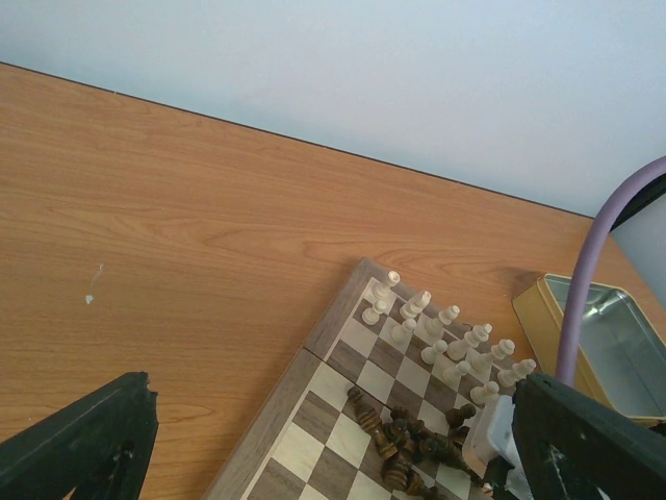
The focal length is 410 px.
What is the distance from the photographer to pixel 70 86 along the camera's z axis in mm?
461

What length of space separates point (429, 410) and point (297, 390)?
124 mm

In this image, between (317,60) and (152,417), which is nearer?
(152,417)

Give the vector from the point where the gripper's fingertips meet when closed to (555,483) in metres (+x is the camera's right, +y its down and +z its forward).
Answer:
(0.043, 0.011, -0.016)

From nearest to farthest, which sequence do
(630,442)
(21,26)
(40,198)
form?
(630,442) → (40,198) → (21,26)

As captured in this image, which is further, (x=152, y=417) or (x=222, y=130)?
(x=222, y=130)

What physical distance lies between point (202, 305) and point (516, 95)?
0.54m

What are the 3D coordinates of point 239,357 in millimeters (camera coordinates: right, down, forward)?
(-76, 90, 345)

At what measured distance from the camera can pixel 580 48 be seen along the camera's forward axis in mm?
559

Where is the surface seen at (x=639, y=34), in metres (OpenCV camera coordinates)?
(0.427, -0.298, 0.556)

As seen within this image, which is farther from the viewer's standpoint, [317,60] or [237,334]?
[317,60]

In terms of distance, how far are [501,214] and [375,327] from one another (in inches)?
16.14

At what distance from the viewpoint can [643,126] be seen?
2.277 feet

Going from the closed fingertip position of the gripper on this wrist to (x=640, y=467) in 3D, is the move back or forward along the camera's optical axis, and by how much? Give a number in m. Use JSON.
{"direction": "back", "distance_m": 0.038}

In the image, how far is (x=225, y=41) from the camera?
1.586 feet

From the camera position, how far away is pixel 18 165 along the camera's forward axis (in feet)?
1.22

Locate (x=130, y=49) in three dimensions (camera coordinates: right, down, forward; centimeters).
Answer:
(-23.5, -23.8, 47.6)

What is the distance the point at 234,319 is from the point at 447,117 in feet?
1.49

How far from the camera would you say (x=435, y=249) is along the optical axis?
1.814ft

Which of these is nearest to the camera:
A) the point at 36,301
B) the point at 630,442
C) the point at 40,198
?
the point at 630,442

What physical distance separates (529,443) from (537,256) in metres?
0.64

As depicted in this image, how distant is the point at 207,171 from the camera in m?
0.47

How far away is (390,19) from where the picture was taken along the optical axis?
1.611 feet

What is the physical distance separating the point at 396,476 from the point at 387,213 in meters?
0.34

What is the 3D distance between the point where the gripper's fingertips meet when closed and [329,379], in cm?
25.3

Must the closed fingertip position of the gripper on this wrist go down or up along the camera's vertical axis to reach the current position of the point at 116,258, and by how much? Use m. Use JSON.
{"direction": "up", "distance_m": 0.028}

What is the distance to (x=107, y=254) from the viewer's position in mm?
354
